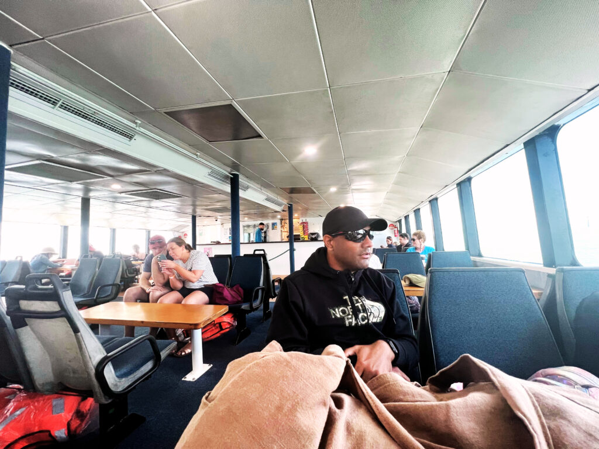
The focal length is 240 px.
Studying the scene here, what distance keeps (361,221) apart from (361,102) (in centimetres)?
173

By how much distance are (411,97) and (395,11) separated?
1.04m

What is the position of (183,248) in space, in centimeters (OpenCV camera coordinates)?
(-150, 31, 313)

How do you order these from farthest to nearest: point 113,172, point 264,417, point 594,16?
point 113,172, point 594,16, point 264,417

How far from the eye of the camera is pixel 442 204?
22.1 ft

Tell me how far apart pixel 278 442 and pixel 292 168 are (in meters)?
4.67

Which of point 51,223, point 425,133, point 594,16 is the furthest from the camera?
point 51,223

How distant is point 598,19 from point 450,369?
2220 millimetres

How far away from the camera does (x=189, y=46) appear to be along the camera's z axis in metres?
1.82

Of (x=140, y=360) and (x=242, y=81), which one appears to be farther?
(x=242, y=81)

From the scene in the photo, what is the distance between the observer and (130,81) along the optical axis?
86.8 inches

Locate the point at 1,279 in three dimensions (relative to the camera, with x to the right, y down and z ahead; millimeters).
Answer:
(-5779, 1061, 4707)

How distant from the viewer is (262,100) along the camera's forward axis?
2504 mm

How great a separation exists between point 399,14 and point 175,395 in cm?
341

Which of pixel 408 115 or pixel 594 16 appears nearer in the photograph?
pixel 594 16

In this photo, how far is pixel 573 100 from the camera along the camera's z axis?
2152 mm

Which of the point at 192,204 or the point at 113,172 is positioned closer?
the point at 113,172

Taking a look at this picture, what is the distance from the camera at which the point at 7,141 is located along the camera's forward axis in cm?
283

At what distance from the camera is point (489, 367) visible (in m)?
0.54

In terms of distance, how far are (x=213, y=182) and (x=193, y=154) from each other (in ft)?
3.11

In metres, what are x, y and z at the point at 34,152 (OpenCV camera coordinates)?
(-3.51, -0.95, 3.21)

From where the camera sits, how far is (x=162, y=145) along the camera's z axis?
12.1ft

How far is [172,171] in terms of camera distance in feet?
13.1
